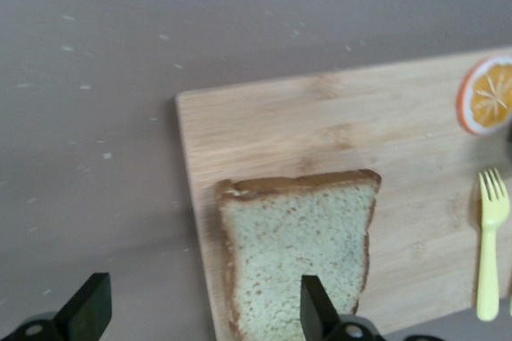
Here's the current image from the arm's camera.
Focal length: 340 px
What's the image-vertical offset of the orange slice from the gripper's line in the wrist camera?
up: 98mm
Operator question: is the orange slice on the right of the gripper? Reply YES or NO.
YES
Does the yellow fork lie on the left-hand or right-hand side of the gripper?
right
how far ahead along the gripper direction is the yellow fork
approx. 127mm
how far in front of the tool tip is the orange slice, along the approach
approx. 99mm
